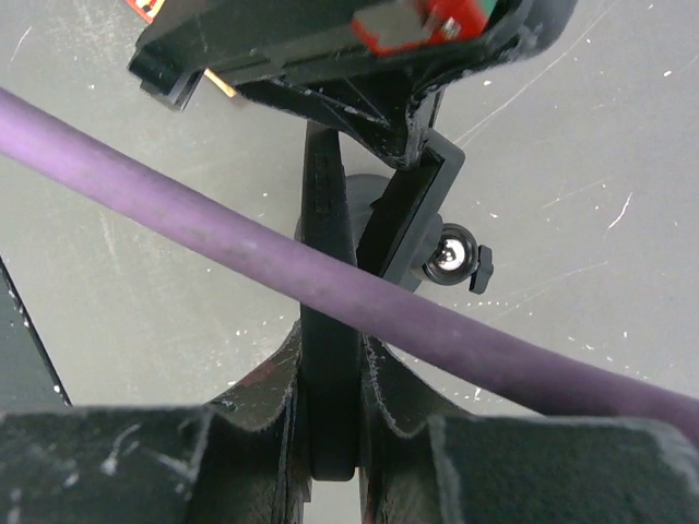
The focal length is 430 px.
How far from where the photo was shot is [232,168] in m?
0.328

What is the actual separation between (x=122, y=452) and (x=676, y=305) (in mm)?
526

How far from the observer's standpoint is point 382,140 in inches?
6.04

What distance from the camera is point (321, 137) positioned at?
0.143 metres

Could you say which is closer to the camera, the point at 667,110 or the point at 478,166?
the point at 478,166

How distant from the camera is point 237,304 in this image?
0.340 m

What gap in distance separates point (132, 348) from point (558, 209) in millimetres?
381

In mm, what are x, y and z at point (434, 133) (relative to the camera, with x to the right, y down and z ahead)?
(32, -49, 159)

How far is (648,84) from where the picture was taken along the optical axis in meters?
0.395

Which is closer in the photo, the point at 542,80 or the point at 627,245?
the point at 542,80

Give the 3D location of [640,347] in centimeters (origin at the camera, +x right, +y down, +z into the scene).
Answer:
(29.2, 8.2, 42.4)

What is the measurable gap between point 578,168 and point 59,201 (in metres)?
0.430

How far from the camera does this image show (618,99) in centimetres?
39.1

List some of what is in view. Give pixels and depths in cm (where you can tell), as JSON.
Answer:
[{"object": "purple cable", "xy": [165, 213]}, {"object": "phone", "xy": [324, 190], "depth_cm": 12.3}]

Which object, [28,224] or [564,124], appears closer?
[28,224]

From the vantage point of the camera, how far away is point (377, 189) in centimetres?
34.0

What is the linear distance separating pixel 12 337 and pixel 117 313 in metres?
0.072

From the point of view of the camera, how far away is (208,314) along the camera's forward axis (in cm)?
33.6
